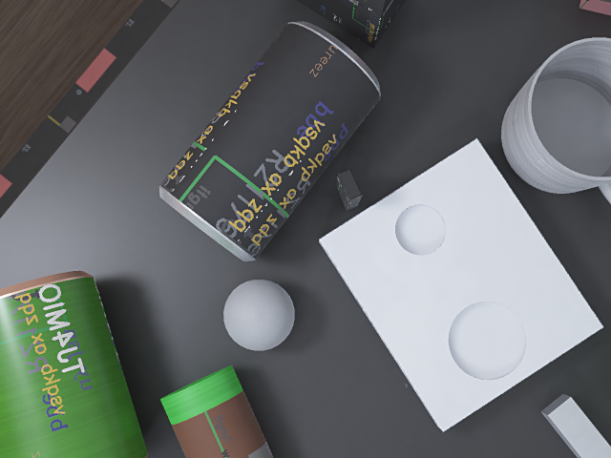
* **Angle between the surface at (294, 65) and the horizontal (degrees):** 18
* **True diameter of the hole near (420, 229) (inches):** 1.1
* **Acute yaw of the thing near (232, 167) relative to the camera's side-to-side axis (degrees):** 52
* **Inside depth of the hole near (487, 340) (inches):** 0.2
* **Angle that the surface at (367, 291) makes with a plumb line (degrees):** 90
